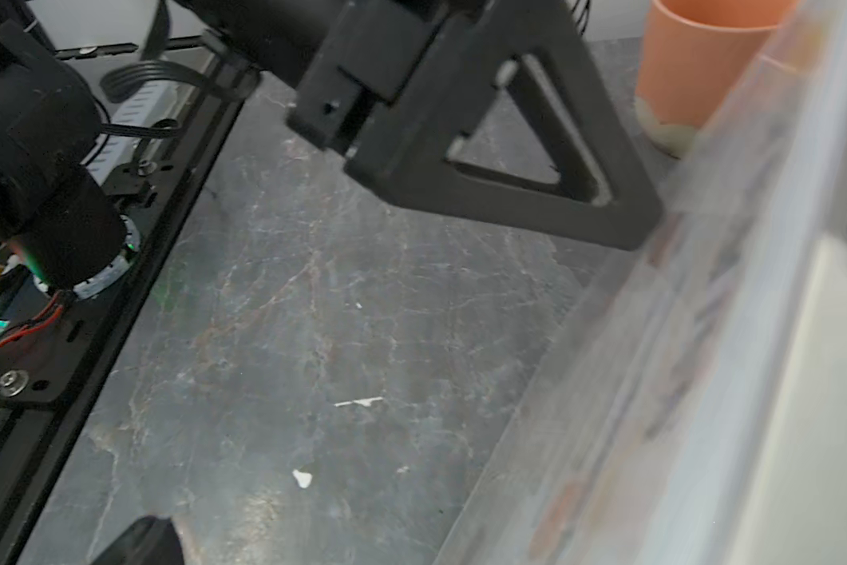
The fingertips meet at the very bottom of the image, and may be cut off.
1. Give the end-effector-frame move to the orange mug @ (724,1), all three parts. Use a full sentence.
Measured from the fingertips in the gripper frame, the orange mug lies 20.7 cm to the right, 5.7 cm up and 30.9 cm forward.
